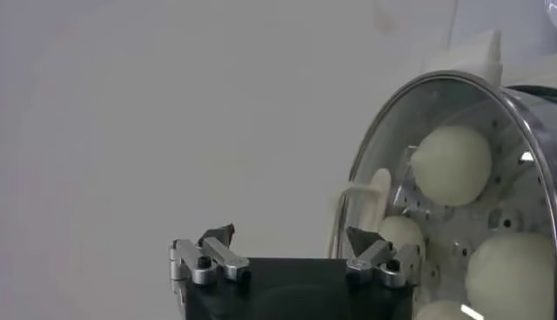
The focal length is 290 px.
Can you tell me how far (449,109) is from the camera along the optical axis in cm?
28.2

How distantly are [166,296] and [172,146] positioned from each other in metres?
0.281

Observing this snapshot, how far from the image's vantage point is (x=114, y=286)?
521mm

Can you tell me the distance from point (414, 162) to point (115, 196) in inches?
19.16

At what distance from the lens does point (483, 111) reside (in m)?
0.261

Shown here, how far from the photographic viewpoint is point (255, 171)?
1.748ft

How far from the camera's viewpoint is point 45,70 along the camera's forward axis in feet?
1.560

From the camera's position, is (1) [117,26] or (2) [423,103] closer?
(2) [423,103]

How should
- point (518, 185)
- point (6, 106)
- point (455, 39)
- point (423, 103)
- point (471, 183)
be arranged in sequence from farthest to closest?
1. point (455, 39)
2. point (6, 106)
3. point (423, 103)
4. point (471, 183)
5. point (518, 185)

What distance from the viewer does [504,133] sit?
248mm

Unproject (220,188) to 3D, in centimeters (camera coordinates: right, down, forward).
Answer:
(-10.9, 5.0, 52.8)

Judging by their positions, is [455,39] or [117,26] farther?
[455,39]

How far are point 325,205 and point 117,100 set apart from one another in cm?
42.4

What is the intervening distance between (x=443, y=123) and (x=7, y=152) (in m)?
0.658

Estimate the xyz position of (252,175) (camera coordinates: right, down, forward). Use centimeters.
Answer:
(-5.0, 2.6, 53.3)

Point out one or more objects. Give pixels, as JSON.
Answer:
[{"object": "glass lid", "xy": [408, 113]}]

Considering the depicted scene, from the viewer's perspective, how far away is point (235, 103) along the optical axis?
51.7 cm

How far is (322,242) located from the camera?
22.08 inches
